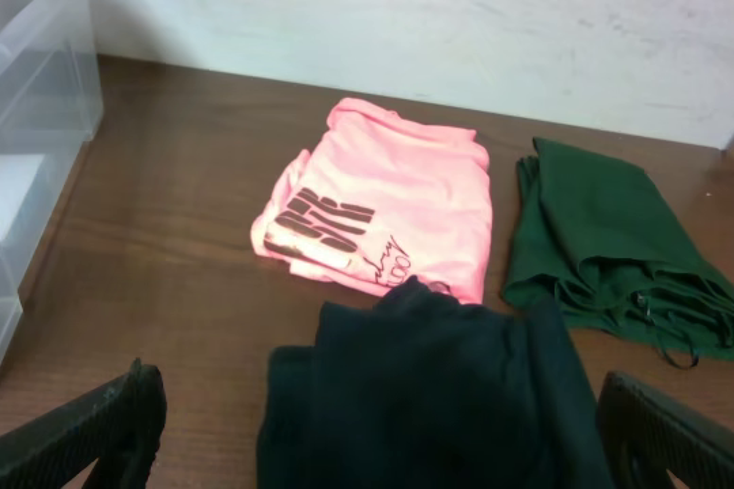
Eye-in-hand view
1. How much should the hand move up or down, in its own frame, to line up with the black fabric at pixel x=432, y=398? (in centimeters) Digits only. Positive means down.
10.7
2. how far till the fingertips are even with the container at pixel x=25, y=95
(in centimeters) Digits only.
21.6
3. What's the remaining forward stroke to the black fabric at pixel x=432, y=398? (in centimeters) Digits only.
11.3
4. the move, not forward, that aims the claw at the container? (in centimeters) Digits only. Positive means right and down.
-22.5, -4.1
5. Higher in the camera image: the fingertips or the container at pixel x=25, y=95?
the container at pixel x=25, y=95
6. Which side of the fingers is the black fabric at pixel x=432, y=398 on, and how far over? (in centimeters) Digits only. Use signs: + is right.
2.9
